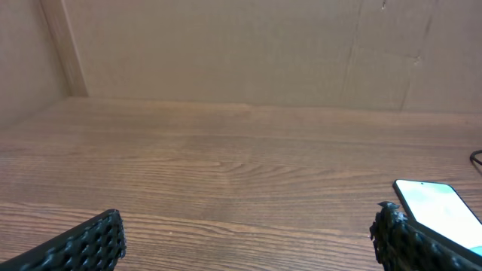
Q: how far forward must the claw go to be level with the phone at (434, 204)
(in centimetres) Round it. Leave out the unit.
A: 17
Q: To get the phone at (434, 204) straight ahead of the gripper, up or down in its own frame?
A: down
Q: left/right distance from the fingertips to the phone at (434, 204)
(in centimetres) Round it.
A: right 25
